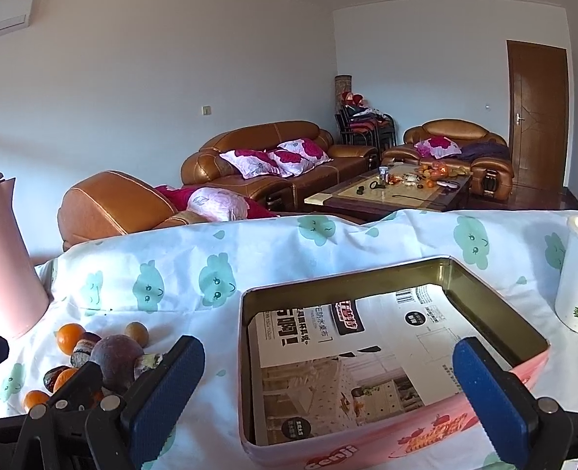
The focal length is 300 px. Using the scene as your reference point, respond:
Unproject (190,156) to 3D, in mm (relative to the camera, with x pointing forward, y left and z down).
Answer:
(2650, 925, -729)

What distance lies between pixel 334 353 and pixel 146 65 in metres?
2.757

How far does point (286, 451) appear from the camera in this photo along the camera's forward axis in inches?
4.59

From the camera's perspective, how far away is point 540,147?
9.508 feet

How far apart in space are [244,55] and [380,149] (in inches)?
83.11

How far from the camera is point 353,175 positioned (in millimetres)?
3108

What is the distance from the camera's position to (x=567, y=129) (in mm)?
2540

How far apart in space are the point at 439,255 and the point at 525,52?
4.488 m

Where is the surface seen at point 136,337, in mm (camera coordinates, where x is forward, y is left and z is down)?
(253, 151, 95)

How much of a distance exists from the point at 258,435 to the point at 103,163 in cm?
246.8

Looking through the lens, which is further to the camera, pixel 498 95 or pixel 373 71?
pixel 373 71

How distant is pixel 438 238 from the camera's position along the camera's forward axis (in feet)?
0.973

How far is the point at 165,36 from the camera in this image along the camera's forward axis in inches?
84.40

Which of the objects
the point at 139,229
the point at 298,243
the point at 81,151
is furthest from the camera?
the point at 81,151

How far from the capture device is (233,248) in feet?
1.078

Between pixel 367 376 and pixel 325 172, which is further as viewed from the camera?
pixel 325 172

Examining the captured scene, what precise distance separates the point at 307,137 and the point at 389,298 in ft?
11.183

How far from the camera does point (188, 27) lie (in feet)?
7.505

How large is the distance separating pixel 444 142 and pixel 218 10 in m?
2.974

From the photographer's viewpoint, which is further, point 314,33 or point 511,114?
point 314,33

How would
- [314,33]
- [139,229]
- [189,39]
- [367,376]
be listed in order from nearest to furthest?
[367,376], [139,229], [189,39], [314,33]

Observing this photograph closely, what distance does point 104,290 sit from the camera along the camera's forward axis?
33.4 centimetres

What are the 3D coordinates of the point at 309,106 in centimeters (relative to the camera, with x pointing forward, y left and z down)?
(387.9, -23.7, -176.4)
